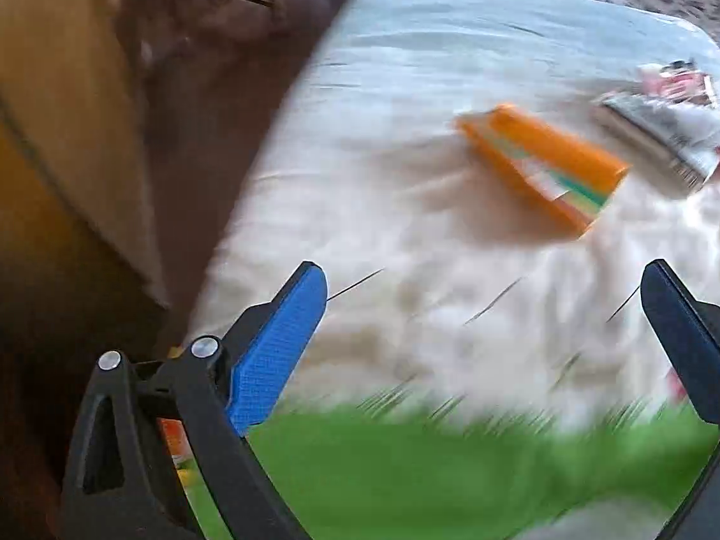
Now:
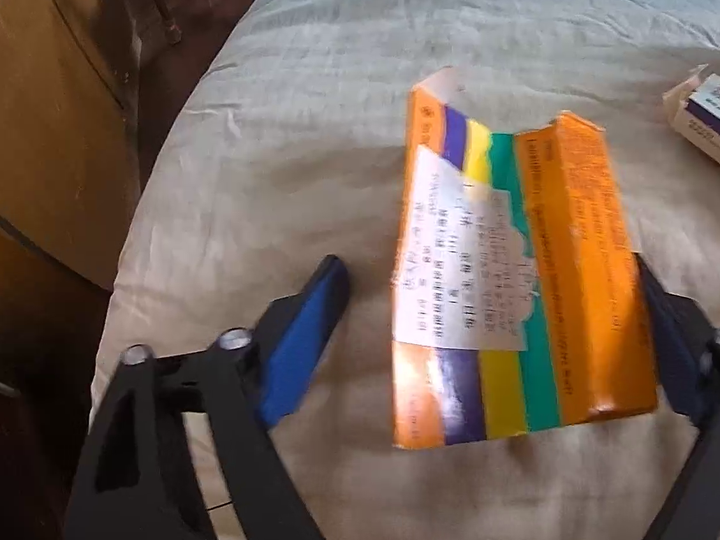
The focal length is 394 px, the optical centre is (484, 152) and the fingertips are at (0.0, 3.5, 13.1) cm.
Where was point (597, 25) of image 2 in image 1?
[559, 65]
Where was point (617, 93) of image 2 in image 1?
[569, 99]
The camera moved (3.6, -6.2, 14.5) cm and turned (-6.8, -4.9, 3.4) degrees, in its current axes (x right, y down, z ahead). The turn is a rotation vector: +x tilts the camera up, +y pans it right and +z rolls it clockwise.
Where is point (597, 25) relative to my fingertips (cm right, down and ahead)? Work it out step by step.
Match in image 1: (559, 65)
Lens distortion: too large to triangulate
Depth by eye ≈ 20.0 cm
Right of the camera ≈ 6.2 cm
Down from the camera ≈ -6.9 cm
Offset = (right, down, depth) - fingertips = (6.2, -6.9, 20.0) - (0.0, 3.5, 13.1) = (6.2, -10.4, 6.9) cm
Between the fingers? no
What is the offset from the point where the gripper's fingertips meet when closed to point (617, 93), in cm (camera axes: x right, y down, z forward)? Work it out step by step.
Match in image 1: (569, 99)
Lens distortion: small
Without the rotation = (569, 99) rotated by (6.8, 4.9, -3.4) degrees = (603, 42)
Disparity in y = 42 - 93 = -51 px
Pixels from centre = 42 - 152 = -110 px
Depth = (focal length * move down - pixels from centre * move ahead) / disparity = (394 * (-6.2) - (-110) * 14.5) / (-51) = (-2442.8 - (-1595)) / (-51) = -847.8 / (-51) = 16.6 cm
Right of the camera ≈ 5.9 cm
Down from the camera ≈ -2.6 cm
Offset = (right, down, depth) - fingertips = (5.9, -2.6, 16.6) - (0.0, 3.5, 13.1) = (5.9, -6.1, 3.5) cm
Between the fingers? no
